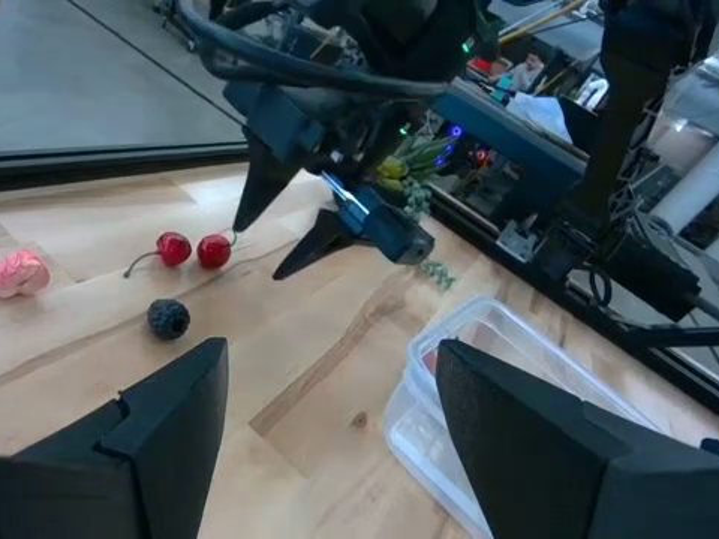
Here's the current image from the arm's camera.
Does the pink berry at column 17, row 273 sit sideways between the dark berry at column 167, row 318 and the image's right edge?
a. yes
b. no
b
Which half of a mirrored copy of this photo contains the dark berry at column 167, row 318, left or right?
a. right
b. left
a
